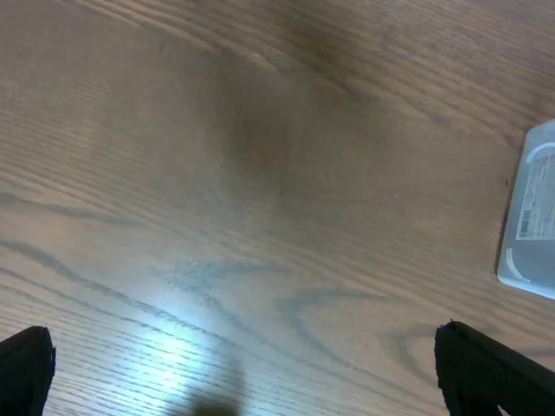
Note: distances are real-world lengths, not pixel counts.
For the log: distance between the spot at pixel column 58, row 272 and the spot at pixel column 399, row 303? 32.2 cm
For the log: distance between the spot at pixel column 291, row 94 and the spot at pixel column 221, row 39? 8.7 cm
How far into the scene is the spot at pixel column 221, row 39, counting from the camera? 36.3 cm
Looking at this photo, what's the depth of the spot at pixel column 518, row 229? 36.3 cm
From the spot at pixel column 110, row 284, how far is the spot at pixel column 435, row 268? 31.1 cm
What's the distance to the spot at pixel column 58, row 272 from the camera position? 33.1 cm
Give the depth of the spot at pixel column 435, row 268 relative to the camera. 37.6 cm
